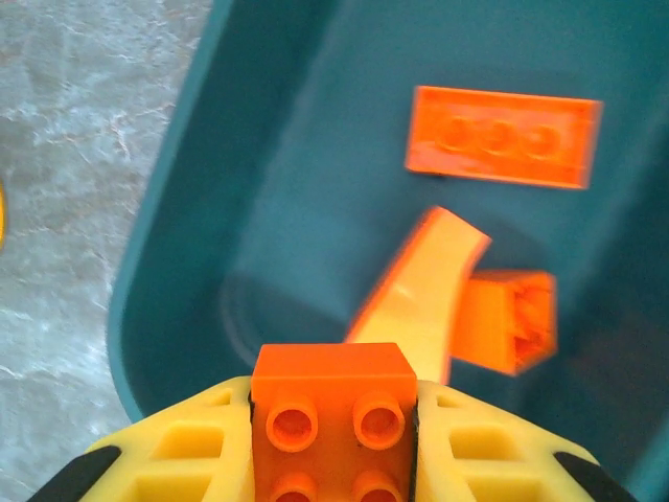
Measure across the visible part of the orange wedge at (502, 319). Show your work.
Physical size ≈ 3.6 cm
Endpoints: (502, 272), (502, 372)
Size in the image = 372 - 272 = 100 px
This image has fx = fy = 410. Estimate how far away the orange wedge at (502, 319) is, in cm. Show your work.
Depth = focal length × physical size / size in the image = 410 × 3.6 / 100 = 14.8 cm
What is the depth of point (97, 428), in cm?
21.0
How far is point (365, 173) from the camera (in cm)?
17.4
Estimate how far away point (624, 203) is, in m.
0.16
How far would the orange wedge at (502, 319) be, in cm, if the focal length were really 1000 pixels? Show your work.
Depth = focal length × physical size / size in the image = 1000 × 3.6 / 100 = 36.0 cm
